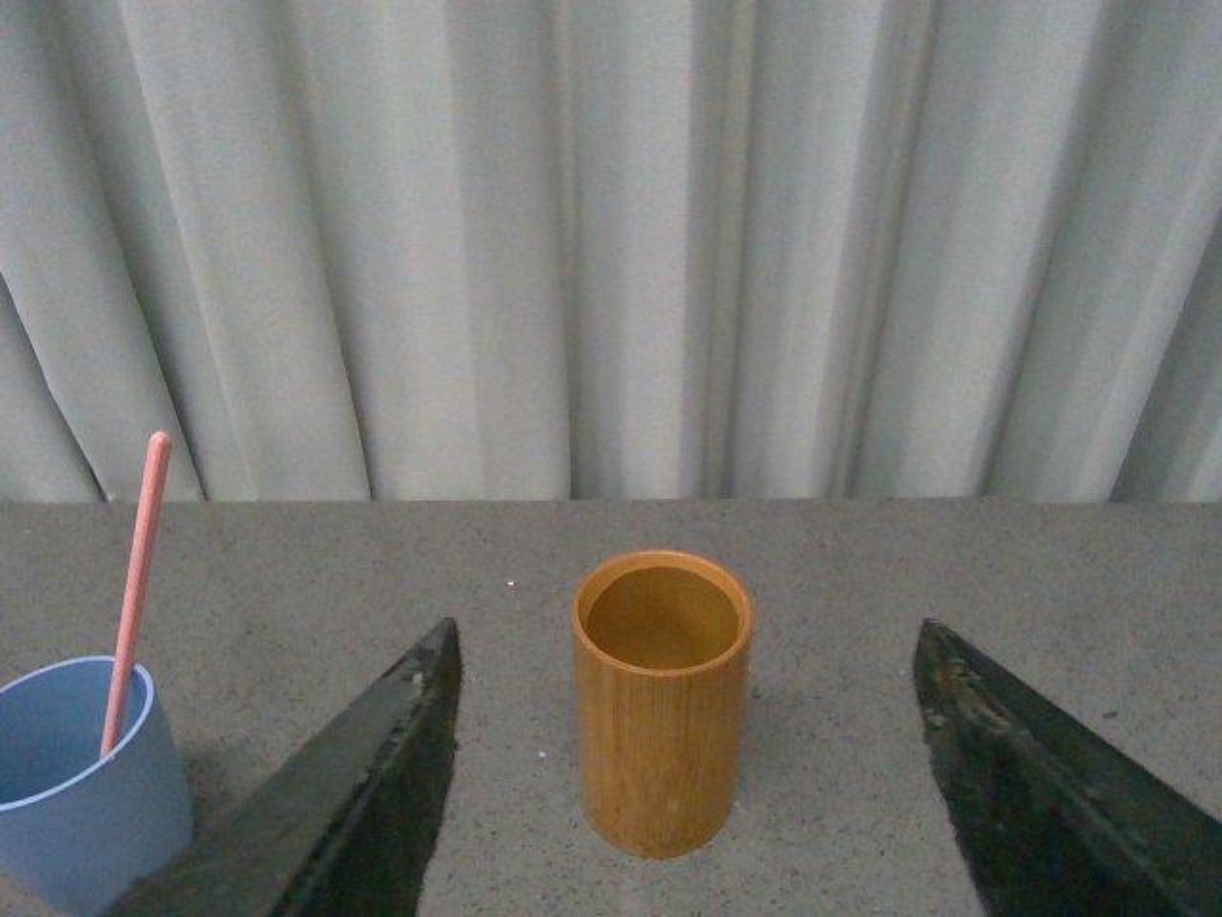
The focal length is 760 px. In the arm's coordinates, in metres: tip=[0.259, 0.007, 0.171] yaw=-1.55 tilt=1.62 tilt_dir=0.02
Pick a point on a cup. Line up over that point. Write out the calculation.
Cup: at (88, 784)
Where the gripper would land: below the picture
Offset right in the picture ≈ -0.215 m
Offset up in the picture ≈ 0.123 m
Picture right, in the arm's axes = (cos(yaw), sin(yaw)) = (cos(-1.55), sin(-1.55)) = (0.021, -1.000)
Picture up, in the arm's axes = (-sin(yaw), cos(yaw)) = (1.000, 0.021)
Move = offset right × picture right + offset up × picture up = -0.215 × (0.021, -1.000) + 0.123 × (1.000, 0.021) = (0.118, 0.218) m
Target = tip + move = (0.259, 0.007) + (0.118, 0.218) = (0.377, 0.225) m
Length of the move = √(0.118² + 0.218²) = 0.248 m
Lined up already (within 0.02 m)? 0.248 ≥ 0.02, so no
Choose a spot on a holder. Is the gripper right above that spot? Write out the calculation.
Holder: at (661, 700)
Where the gripper would land: below the picture
Offset right in the picture ≈ 0.007 m
Offset up in the picture ≈ 0.152 m
Picture right, in the arm's axes = (cos(yaw), sin(yaw)) = (cos(-1.55), sin(-1.55)) = (0.021, -1.000)
Picture up, in the arm's axes = (-sin(yaw), cos(yaw)) = (1.000, 0.021)
Move = offset right × picture right + offset up × picture up = 0.007 × (0.021, -1.000) + 0.152 × (1.000, 0.021) = (0.152, -0.004) m
Target = tip + move = (0.259, 0.007) + (0.152, -0.004) = (0.411, 0.003) m
Length of the move = √(0.152² + (-0.004)²) = 0.152 m
Lined up (within 0.02 m)? 0.152 ≥ 0.02, so no
